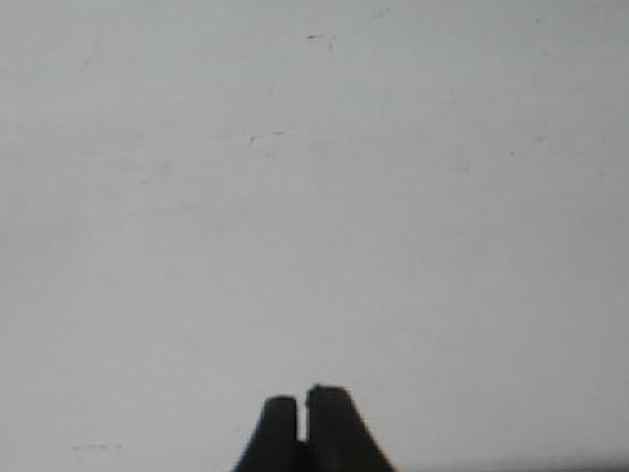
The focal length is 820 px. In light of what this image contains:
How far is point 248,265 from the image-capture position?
353 millimetres

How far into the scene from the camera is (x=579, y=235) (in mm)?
342

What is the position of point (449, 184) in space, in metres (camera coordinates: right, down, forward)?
(0.058, -0.022, 0.354)

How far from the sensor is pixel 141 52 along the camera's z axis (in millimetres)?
387

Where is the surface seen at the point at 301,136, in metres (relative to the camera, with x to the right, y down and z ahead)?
(-0.006, -0.044, 0.367)

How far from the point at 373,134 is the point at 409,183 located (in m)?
0.027

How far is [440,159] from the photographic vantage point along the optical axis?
0.357m

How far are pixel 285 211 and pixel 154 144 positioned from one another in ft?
0.227

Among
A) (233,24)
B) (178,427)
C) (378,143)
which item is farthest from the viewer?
(233,24)

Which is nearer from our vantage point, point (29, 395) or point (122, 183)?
point (29, 395)

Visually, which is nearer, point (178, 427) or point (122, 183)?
point (178, 427)

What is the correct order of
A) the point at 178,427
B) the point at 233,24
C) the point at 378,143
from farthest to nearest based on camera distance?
the point at 233,24, the point at 378,143, the point at 178,427

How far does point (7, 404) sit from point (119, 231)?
0.086 m

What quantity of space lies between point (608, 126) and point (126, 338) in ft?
0.734

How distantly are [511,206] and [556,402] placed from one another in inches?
3.22

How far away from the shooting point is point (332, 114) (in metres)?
0.368

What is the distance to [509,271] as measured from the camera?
1.117 feet

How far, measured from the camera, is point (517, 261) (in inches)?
13.45

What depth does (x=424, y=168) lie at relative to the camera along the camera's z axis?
1.172 ft

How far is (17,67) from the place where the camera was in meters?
0.391

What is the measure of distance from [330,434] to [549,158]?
0.914ft

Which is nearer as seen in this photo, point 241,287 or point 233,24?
point 241,287

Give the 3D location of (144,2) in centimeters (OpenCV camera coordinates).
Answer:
(-8.1, -11.2, 39.4)
